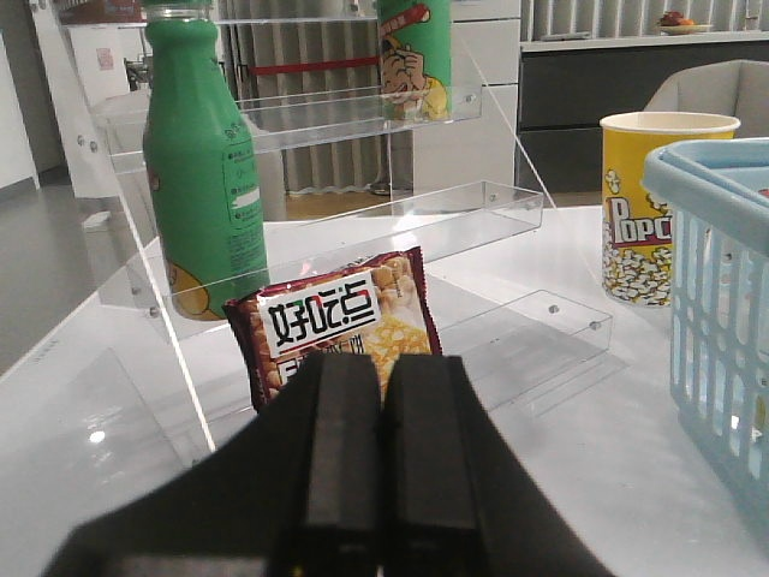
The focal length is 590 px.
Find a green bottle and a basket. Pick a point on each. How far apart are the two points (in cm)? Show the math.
Green bottle: pixel (206, 180), depth: about 35.1 cm
Basket: pixel (721, 277), depth: about 33.9 cm
Gap in the image plane: about 30.3 cm
Depth gap = 35.1 - 33.9 = 1.2 cm
Straight-line distance = sqrt(gap in the image plane^2 + depth gap^2) = sqrt(30.3^2 + 1.2^2) = 30.3 cm
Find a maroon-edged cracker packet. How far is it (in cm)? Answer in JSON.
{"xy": [338, 322], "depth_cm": 37.2}
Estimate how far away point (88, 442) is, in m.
0.432
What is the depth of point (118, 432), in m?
0.443
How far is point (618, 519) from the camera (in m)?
0.341
